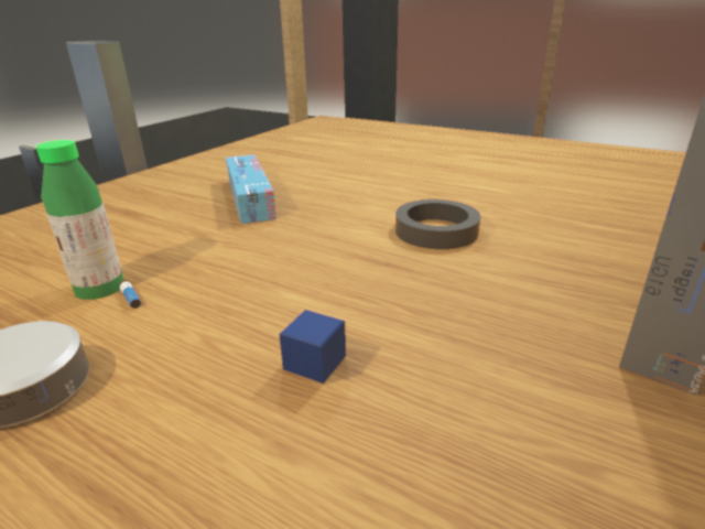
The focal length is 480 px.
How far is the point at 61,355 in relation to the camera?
0.340 meters

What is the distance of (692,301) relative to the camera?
12.63 inches

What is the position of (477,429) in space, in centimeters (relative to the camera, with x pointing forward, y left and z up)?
(31.9, -8.4, -11.0)

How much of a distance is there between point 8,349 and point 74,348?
0.046m

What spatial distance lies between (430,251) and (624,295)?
0.658ft

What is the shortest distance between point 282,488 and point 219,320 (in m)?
0.193

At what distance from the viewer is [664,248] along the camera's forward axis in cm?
31.9

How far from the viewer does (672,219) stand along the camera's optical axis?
1.017ft

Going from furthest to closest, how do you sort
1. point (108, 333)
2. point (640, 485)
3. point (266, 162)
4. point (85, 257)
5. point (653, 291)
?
point (266, 162)
point (85, 257)
point (108, 333)
point (653, 291)
point (640, 485)

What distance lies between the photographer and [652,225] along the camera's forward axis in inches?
23.97

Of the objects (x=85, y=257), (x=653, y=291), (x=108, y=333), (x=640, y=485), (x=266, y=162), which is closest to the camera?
(x=640, y=485)

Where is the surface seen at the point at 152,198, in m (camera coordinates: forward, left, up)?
(0.728, 0.305, 0.100)

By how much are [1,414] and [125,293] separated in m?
0.165

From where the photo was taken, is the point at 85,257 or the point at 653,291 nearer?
the point at 653,291

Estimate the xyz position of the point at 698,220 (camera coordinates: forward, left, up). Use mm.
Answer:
(301, -219, 27)

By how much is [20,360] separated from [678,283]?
1.499ft

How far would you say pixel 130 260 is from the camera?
1.793ft

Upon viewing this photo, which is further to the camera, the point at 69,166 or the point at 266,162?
the point at 266,162

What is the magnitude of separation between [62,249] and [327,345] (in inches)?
11.14

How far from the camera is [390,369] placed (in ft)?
1.224

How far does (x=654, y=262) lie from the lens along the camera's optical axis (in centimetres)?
32.6

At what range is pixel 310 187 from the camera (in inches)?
29.96
